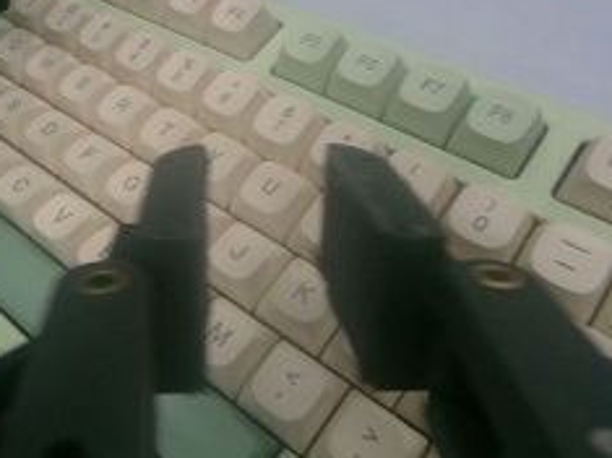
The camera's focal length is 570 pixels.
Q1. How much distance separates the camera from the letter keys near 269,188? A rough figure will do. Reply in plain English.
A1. Maybe 14 centimeters.

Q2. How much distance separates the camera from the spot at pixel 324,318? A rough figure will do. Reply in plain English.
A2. Maybe 13 centimeters.

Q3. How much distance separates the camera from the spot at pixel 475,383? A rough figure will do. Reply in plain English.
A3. Maybe 6 centimeters.

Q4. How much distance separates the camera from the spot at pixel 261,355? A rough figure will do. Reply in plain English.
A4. Maybe 12 centimeters.

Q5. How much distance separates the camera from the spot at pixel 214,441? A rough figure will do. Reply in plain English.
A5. Maybe 12 centimeters.

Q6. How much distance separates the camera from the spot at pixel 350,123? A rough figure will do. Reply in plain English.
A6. Maybe 16 centimeters.

